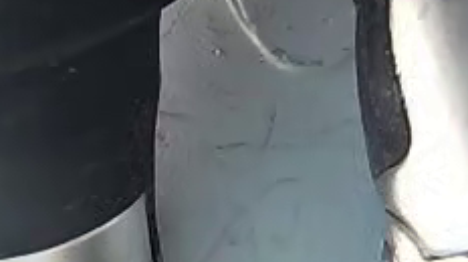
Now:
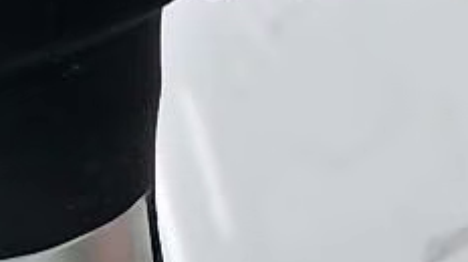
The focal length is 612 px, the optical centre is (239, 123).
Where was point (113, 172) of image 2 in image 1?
on the gripper
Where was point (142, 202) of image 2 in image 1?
on the gripper
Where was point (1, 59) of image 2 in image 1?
on the gripper
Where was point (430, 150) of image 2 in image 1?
out of view
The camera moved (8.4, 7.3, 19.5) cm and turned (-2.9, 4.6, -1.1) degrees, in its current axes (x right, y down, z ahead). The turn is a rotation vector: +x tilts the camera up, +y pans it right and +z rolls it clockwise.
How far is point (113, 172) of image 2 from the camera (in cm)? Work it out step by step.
In image 1: it moves with the camera, so can't triangulate
Depth ~ 7.1 cm
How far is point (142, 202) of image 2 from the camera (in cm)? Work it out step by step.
In image 1: it moves with the camera, so can't triangulate
Depth ~ 7.7 cm
